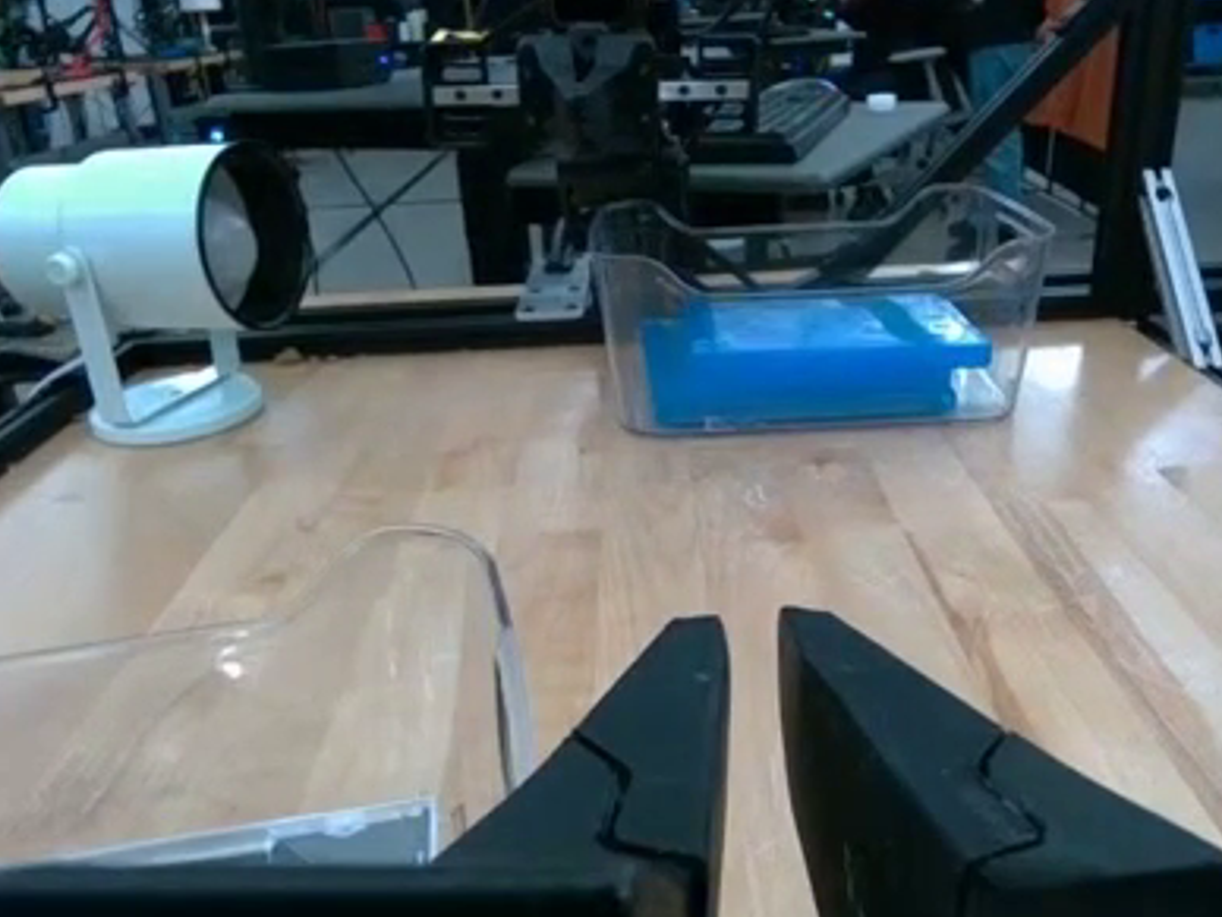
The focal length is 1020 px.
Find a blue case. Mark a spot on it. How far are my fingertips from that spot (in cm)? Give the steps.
Where the fingertips would meet: at (742, 636), depth ≈ 11.0 cm
Blue case: at (788, 357), depth ≈ 59.2 cm
Ahead = object depth - fingertip depth = 59.2 - 11.0 = 48.2 cm
Right of the fingertips ≈ 7.2 cm
Down from the fingertips ≈ -7.7 cm
Total distance = √(ahead² + right² + down²) = √(48.2² + 7.2² + (-7.7)²) = 49.3 cm
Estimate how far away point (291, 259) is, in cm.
65.5
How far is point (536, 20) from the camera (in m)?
0.581
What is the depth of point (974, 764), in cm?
7.0
